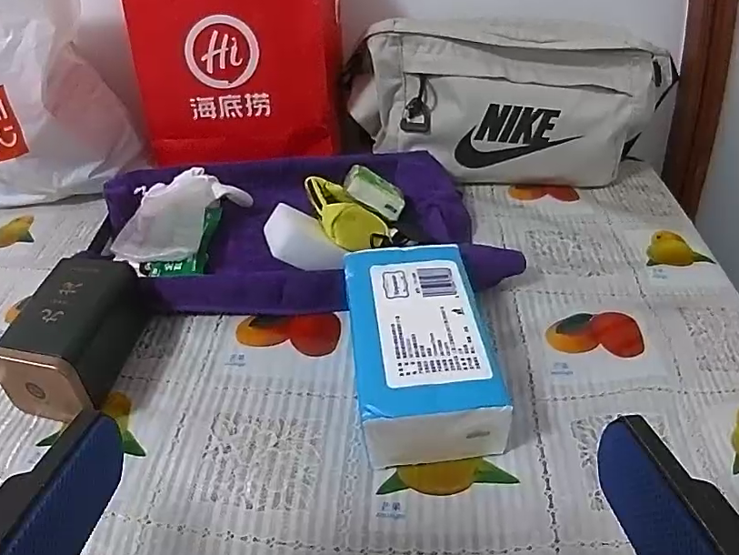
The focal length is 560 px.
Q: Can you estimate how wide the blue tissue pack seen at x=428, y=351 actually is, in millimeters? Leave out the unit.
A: 88
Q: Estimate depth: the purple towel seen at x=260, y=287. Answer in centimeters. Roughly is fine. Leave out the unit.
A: 44
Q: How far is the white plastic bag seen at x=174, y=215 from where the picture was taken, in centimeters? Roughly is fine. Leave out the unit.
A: 52
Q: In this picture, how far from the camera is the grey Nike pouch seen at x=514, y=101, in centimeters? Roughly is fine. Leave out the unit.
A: 57
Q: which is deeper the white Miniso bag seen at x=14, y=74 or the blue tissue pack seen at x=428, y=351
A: white Miniso bag
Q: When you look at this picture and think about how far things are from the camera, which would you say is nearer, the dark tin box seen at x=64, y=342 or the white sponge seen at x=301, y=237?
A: dark tin box
